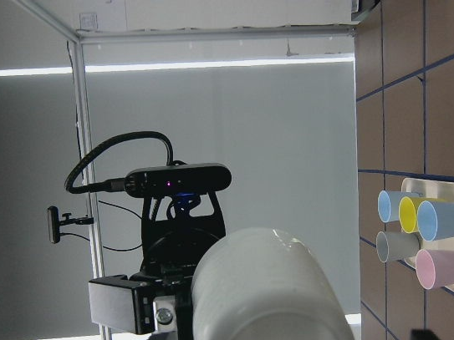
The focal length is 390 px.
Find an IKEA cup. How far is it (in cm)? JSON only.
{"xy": [438, 267], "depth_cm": 70.0}
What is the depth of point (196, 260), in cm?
31.7
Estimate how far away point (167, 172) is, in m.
0.302
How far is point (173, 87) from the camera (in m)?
1.412
